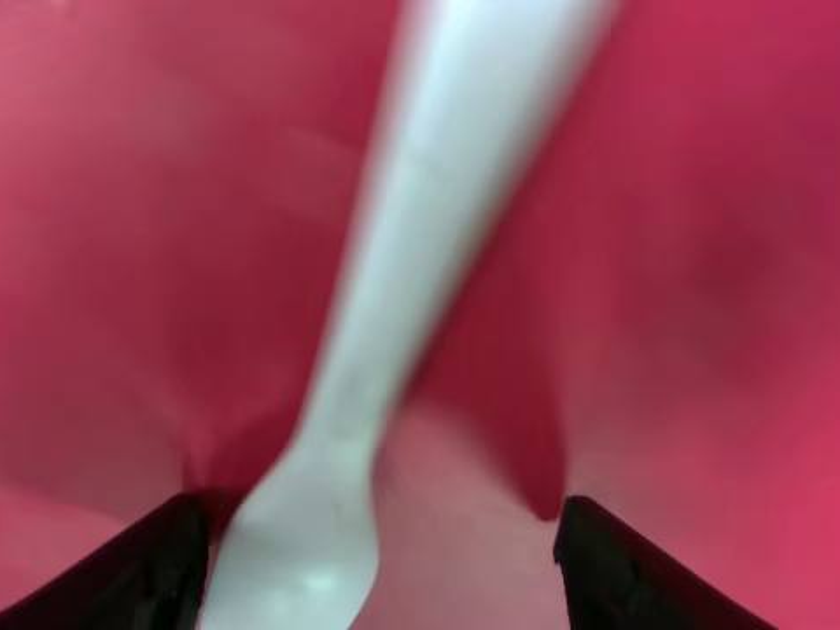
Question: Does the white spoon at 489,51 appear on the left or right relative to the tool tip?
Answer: right

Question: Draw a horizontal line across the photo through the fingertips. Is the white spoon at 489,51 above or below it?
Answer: above

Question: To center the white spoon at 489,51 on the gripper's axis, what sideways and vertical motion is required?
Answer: right by 1.5 cm and up by 7.2 cm

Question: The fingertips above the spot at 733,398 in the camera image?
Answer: no

